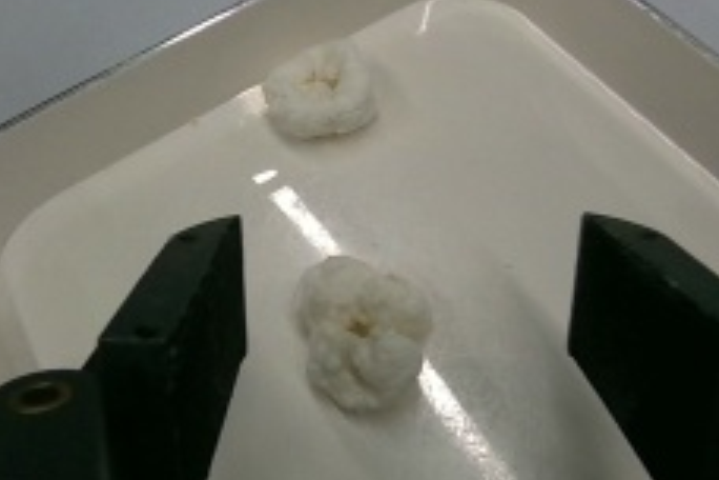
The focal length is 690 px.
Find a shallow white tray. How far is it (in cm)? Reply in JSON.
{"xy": [562, 112], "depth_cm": 14.8}
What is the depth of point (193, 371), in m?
0.07
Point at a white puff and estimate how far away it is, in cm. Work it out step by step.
Location: (316, 86)
Edges: (267, 98), (370, 83)
Apparent size = sqrt((370 - 267)**2 + (98 - 83)**2) = 104 px
True size ~ 2.2 cm
Distance from the camera = focal length * true size / apparent size = 690 * 2.2 / 104 = 14.6 cm
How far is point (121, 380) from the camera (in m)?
0.07
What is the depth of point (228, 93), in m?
0.16
